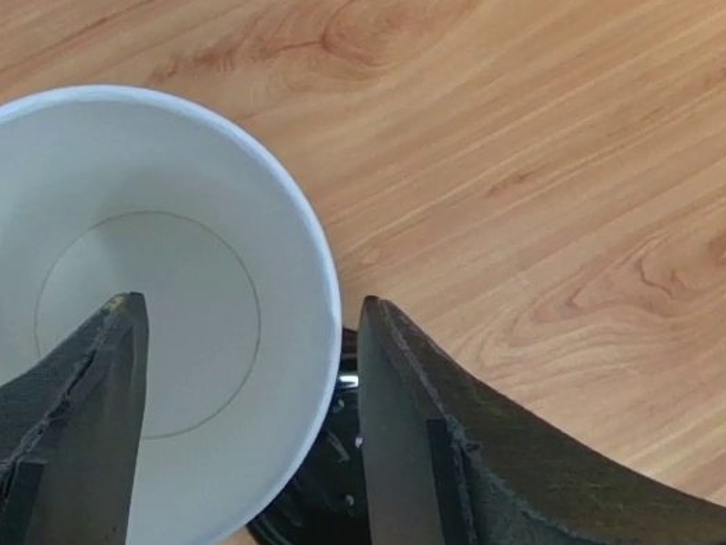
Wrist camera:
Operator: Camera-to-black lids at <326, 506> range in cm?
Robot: 37.4 centimeters
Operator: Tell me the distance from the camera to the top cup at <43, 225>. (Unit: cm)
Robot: 21.3 centimeters
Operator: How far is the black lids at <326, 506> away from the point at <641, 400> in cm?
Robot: 18.8 centimeters
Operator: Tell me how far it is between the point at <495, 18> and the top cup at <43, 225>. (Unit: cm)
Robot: 32.2 centimeters
